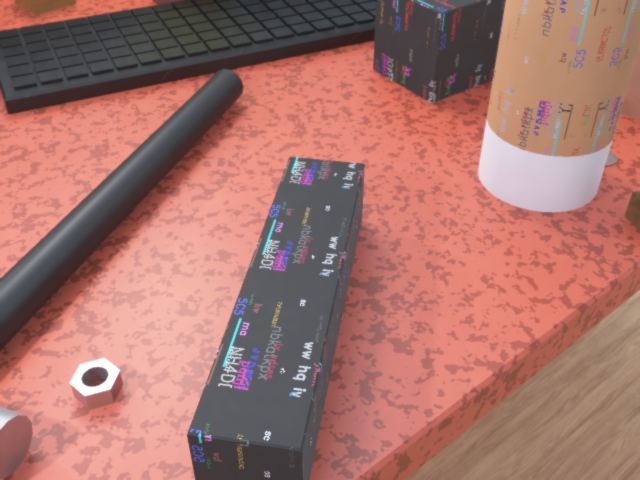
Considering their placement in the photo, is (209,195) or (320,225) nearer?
(320,225)

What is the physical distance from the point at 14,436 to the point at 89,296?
0.102 meters

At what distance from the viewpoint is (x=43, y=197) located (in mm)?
459

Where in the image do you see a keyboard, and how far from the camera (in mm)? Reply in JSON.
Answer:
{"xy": [168, 45], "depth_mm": 594}

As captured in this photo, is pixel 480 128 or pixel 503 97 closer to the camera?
pixel 503 97

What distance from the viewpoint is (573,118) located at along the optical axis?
0.407m

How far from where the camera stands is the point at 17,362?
1.160ft

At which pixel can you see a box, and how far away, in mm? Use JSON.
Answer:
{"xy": [282, 331], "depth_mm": 314}

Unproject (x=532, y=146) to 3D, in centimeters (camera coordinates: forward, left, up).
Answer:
(42.4, -12.3, 5.4)

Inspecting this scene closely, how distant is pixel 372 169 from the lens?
484mm

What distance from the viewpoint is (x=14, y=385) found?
0.343 m

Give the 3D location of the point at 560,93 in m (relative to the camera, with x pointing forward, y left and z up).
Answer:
(0.399, -0.131, 0.080)

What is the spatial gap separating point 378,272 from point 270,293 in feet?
0.297

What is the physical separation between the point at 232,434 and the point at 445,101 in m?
0.358

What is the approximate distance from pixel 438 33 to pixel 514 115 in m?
0.125

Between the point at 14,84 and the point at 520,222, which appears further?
the point at 14,84

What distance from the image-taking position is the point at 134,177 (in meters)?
0.436

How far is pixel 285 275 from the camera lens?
34.2 cm

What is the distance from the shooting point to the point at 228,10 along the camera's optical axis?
65.1 centimetres
